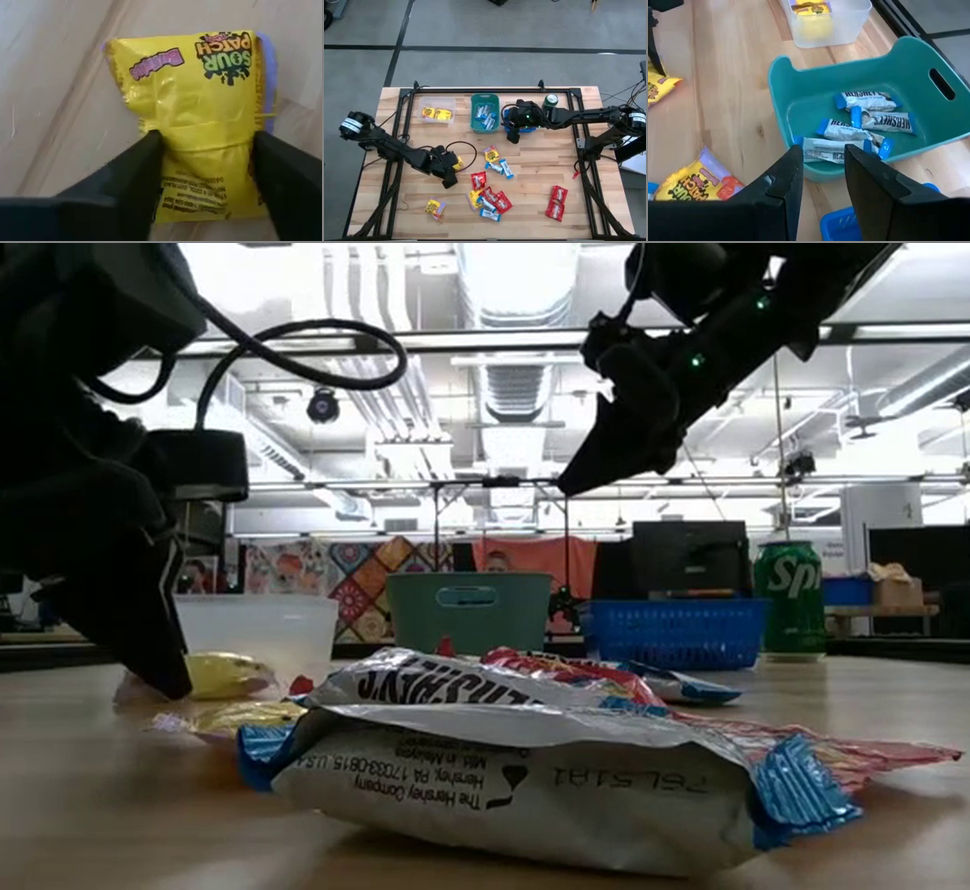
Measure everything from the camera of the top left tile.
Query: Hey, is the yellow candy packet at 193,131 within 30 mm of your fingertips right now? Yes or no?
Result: yes
